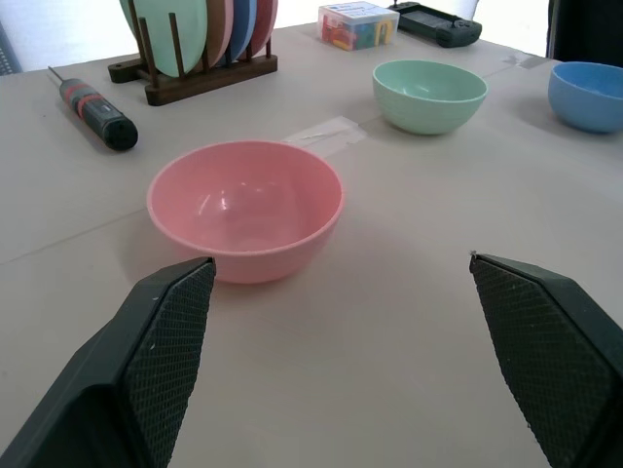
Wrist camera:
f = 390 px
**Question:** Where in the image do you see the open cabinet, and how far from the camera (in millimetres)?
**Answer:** The camera can't see the open cabinet from here.

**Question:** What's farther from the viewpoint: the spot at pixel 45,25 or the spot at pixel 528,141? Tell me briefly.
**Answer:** the spot at pixel 45,25

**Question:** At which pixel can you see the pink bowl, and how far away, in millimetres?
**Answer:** 243,207, 316 mm

